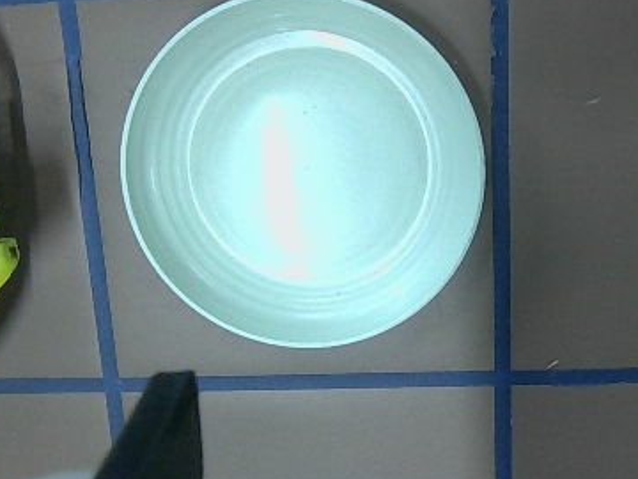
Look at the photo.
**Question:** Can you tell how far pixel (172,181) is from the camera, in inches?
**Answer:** Approximately 18.5 inches.

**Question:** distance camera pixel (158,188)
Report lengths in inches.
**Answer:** Close to 18.4 inches.

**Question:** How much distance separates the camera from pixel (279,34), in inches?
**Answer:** It's roughly 17.4 inches from the lens.

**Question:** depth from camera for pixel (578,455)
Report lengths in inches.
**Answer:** The camera is 19.8 inches from pixel (578,455).

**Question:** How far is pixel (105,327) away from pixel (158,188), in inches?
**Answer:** About 4.0 inches, straight-line.

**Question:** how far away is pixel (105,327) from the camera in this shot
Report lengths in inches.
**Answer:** Estimated at 20.4 inches.

